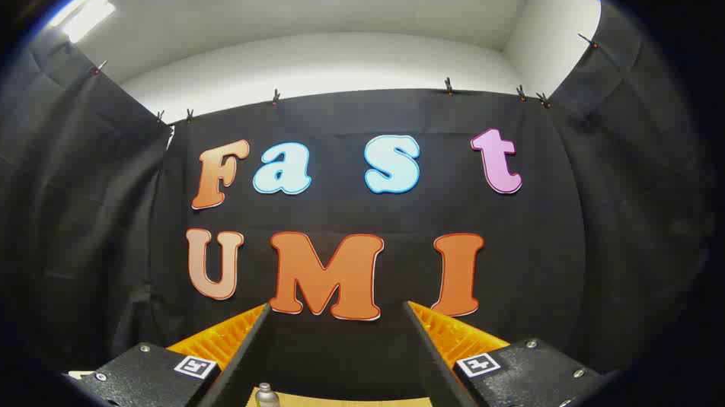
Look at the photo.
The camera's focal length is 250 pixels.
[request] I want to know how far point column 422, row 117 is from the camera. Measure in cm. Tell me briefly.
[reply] The estimated depth of point column 422, row 117 from the camera is 91.4 cm.
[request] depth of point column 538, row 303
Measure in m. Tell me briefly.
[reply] Seen from the camera, point column 538, row 303 lies at a depth of 0.609 m.
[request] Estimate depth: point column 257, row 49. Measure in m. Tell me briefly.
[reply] The distance from the camera to point column 257, row 49 is 1.620 m.
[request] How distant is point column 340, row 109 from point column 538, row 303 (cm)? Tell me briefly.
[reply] Measured point to point, point column 538, row 303 and point column 340, row 109 are 115.0 cm apart.
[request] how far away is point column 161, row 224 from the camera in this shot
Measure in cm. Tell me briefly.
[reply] Point column 161, row 224 lies at roughly 95.4 cm from the camera.
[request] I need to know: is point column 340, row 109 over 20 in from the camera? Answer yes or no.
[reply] Yes
